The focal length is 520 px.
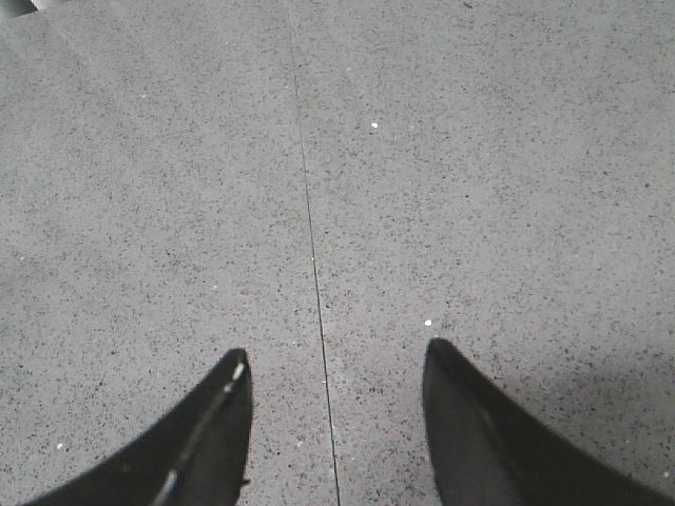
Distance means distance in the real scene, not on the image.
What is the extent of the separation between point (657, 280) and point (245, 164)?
1.040 ft

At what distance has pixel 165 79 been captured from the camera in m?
0.523

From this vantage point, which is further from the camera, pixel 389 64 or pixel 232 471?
pixel 389 64

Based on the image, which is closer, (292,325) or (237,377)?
(237,377)

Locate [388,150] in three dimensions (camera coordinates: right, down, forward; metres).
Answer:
(0.044, -0.074, 0.422)

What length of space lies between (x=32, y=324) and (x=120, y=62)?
0.288m

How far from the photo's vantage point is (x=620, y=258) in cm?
34.0

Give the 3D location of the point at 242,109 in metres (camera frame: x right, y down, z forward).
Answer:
(-0.085, -0.122, 0.481)

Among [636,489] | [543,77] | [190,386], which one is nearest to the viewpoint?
[636,489]

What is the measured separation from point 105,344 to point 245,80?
0.268 metres

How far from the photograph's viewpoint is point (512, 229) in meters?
0.366

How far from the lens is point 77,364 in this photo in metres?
0.391

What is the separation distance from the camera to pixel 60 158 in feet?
1.646

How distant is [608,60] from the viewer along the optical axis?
416 millimetres

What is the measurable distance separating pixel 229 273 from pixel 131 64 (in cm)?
28.7

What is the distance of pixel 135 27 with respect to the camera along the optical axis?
0.576 metres

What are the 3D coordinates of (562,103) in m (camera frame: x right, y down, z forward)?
(0.177, -0.106, 0.406)

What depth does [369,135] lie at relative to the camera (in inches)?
17.08

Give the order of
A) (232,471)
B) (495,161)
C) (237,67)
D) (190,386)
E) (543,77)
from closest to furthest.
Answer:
(232,471) < (190,386) < (495,161) < (543,77) < (237,67)

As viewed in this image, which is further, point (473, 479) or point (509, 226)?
point (509, 226)

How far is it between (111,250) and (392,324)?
0.805 ft

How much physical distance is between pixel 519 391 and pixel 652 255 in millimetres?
125

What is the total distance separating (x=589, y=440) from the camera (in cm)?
29.6
